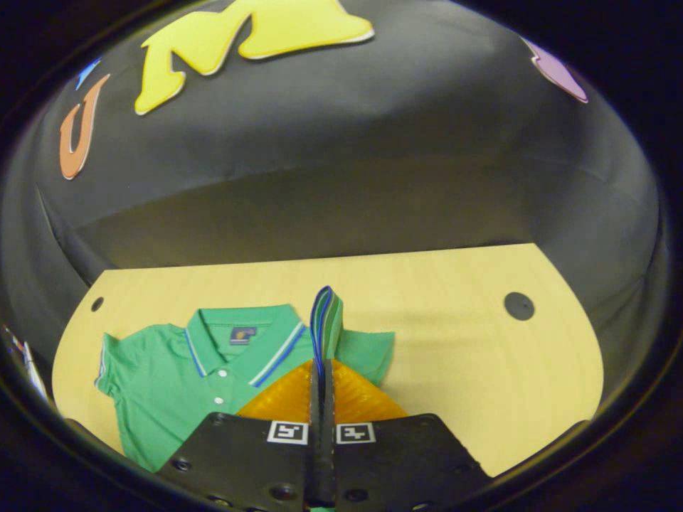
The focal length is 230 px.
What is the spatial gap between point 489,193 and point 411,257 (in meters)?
0.17

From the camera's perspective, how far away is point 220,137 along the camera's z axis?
0.20 metres

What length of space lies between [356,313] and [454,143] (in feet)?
0.85

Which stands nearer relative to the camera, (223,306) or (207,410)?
(207,410)

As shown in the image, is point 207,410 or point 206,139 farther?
point 206,139

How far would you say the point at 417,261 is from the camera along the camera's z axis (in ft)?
1.14

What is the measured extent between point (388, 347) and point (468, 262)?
212 millimetres

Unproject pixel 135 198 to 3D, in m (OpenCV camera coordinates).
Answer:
(-0.331, -0.111, 0.244)

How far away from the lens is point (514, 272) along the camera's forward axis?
298mm

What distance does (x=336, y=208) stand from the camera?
284 mm

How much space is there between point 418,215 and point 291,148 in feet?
0.62

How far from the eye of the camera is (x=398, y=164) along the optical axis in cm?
23.0

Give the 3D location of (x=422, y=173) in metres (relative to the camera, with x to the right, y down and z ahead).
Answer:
(0.095, -0.108, 0.239)

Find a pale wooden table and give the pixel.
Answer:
(494,398)

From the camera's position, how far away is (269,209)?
0.28 metres

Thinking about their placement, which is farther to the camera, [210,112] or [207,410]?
[210,112]

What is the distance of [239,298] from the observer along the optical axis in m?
0.31

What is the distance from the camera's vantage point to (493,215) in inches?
11.39
